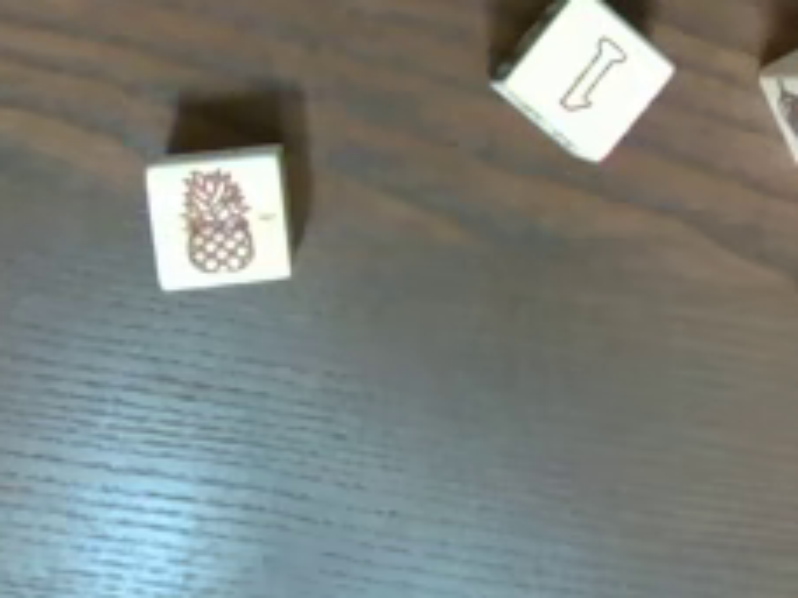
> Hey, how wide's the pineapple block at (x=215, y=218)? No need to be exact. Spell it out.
Three centimetres
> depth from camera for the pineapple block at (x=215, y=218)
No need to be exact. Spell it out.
Twenty-six centimetres
